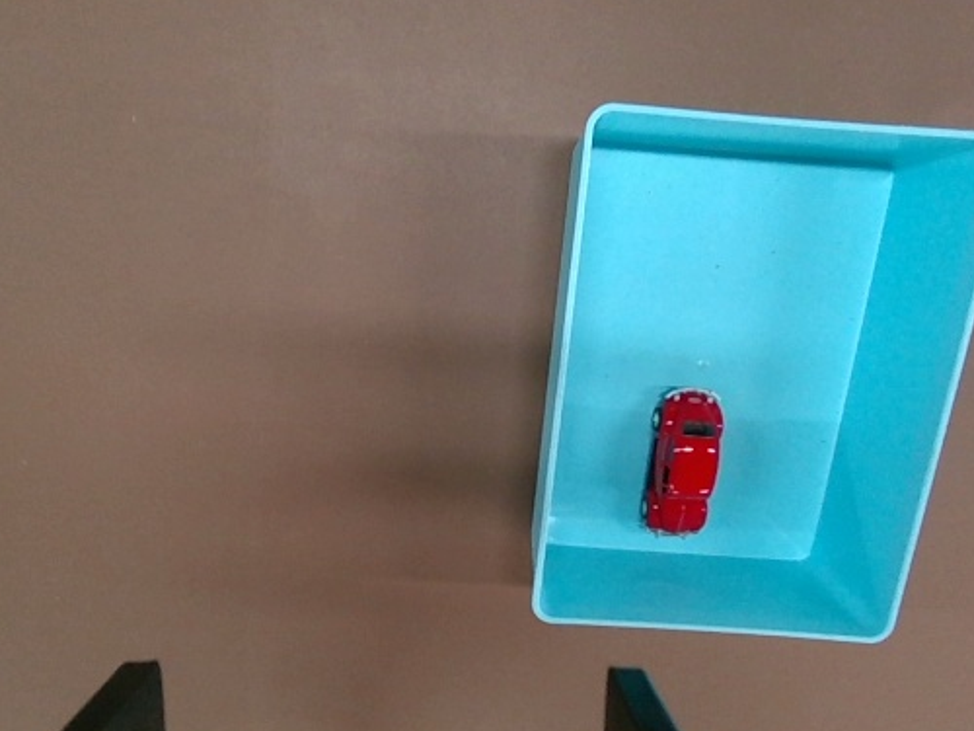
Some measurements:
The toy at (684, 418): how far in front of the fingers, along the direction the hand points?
around 0.364 metres
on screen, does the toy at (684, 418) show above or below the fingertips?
above
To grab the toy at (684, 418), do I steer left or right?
right
